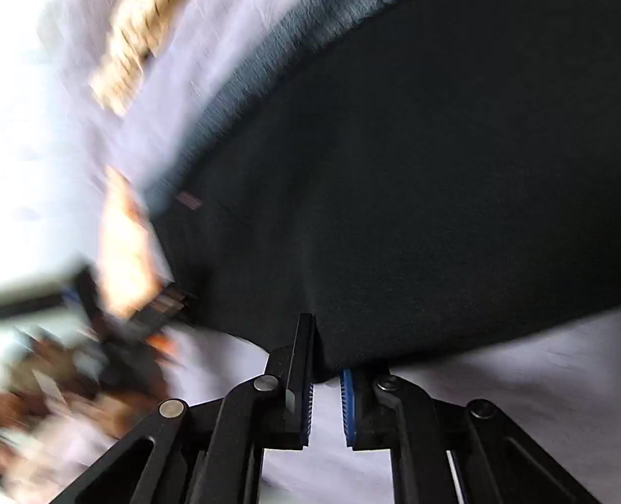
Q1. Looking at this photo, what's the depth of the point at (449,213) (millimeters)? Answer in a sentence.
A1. The depth is 110 mm.

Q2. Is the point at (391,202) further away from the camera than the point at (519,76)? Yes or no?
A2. Yes

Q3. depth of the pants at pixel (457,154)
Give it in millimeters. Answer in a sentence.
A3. It's roughly 104 mm from the lens.

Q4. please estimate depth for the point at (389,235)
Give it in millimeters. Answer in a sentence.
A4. I'd estimate 128 mm.

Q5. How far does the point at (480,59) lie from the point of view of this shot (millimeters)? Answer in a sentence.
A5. I'd say 88 mm.

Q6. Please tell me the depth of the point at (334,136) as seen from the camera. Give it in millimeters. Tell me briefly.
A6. Around 142 mm.

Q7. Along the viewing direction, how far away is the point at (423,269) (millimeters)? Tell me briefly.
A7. Roughly 119 mm from the viewpoint.

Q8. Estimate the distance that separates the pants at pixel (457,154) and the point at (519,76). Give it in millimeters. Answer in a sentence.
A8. I get 42 mm.

